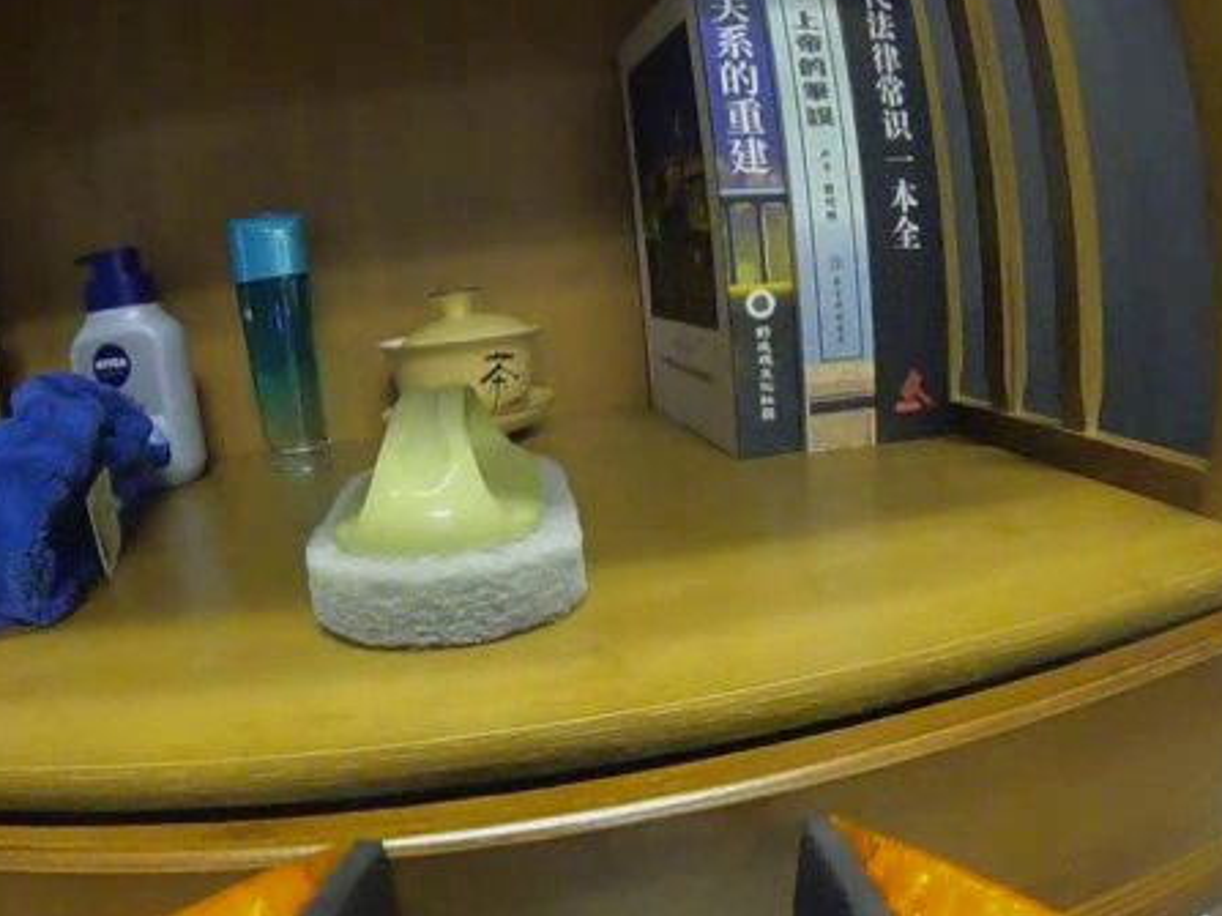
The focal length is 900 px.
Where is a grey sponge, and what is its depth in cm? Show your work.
Pixel: (392, 600)
Edges: (307, 567), (579, 547)
Apparent size = √((579 − 307)² + (567 − 547)²) = 273 px
Physical size ≈ 7.0 cm
Distance = focal length × physical size ÷ apparent size = 900 × 7.0 ÷ 273 = 23.1 cm
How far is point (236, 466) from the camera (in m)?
0.469
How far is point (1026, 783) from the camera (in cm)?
15.3
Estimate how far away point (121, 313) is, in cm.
40.4
